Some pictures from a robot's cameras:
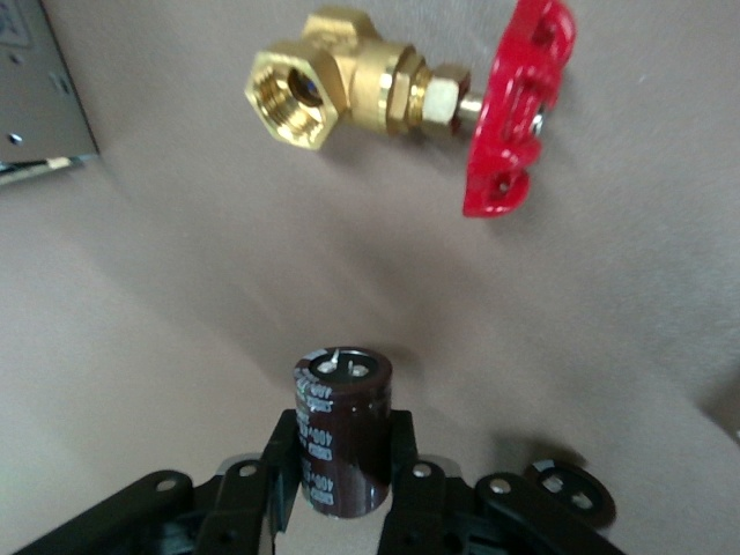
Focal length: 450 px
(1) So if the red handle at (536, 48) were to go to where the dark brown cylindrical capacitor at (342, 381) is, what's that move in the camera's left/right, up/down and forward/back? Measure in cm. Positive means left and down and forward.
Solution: [4.1, 7.4, 3.9]
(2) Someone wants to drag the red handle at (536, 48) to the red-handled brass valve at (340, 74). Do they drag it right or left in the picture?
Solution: left
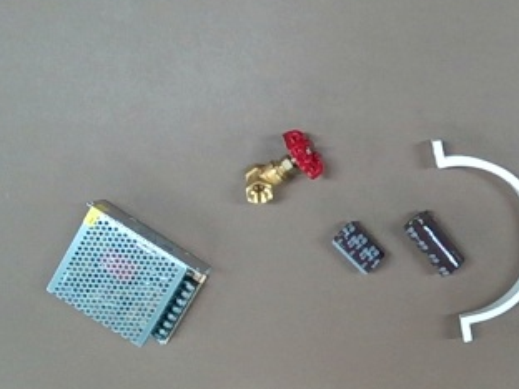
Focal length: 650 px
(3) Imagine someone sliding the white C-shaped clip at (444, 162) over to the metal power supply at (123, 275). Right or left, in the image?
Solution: left
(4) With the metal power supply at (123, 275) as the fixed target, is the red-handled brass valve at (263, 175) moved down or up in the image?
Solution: down
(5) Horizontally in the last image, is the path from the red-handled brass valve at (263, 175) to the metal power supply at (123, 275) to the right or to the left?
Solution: left
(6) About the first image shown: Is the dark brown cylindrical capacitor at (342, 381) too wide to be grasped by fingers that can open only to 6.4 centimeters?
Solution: No.
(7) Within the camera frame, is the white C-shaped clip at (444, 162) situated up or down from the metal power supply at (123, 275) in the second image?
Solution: up
